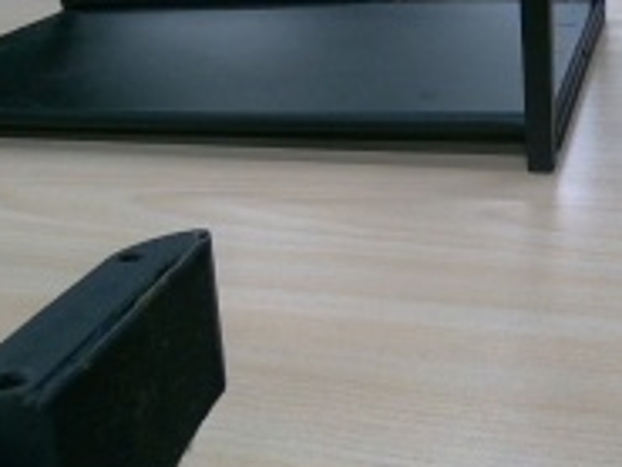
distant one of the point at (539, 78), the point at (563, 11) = the point at (563, 11)
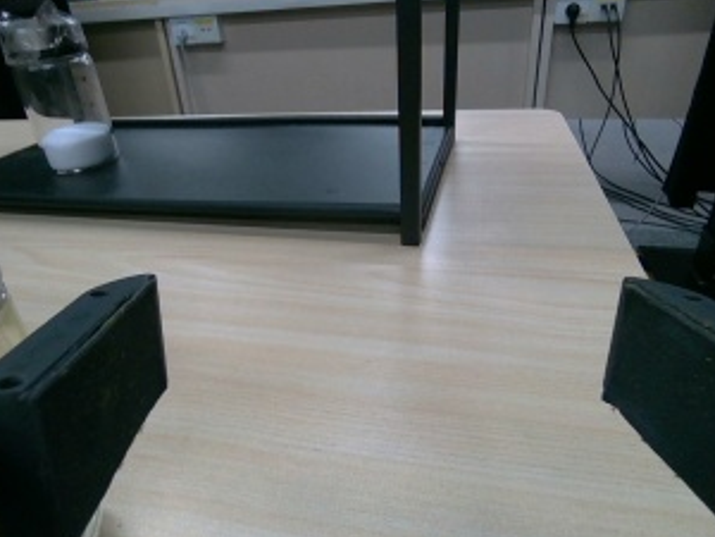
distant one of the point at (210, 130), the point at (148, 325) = the point at (210, 130)
